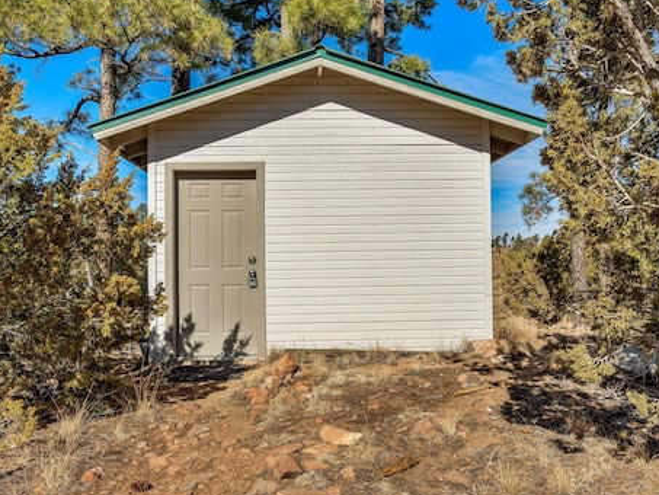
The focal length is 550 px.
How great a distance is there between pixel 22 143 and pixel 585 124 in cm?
368

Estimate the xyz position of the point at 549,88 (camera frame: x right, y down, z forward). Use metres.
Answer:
(1.48, -1.07, 3.83)

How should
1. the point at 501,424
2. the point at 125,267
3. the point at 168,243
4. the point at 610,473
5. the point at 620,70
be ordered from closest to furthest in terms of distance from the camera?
the point at 610,473, the point at 501,424, the point at 125,267, the point at 620,70, the point at 168,243

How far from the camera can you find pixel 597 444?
11.9ft

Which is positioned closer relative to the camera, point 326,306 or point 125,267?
point 125,267

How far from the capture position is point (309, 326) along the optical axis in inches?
264

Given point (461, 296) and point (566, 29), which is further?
point (461, 296)

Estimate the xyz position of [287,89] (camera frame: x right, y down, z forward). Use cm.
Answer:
(-52, -193, 685)

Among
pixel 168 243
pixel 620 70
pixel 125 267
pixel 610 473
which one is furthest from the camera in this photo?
pixel 168 243

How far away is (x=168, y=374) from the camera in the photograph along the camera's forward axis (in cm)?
581

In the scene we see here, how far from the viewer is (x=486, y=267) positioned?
683 centimetres

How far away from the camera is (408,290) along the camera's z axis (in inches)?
267

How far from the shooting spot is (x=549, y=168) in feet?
12.7

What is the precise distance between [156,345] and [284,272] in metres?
1.73

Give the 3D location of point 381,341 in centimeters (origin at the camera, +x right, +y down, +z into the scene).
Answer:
(63, 114, 671)

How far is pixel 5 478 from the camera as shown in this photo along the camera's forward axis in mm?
3395

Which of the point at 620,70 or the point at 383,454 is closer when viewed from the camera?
the point at 383,454

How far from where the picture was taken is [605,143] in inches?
158

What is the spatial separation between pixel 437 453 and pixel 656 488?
1.19 metres

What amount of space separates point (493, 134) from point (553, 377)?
10.7 ft

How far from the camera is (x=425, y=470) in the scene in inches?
128

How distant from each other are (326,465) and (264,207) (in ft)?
12.9

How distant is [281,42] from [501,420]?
8971 millimetres
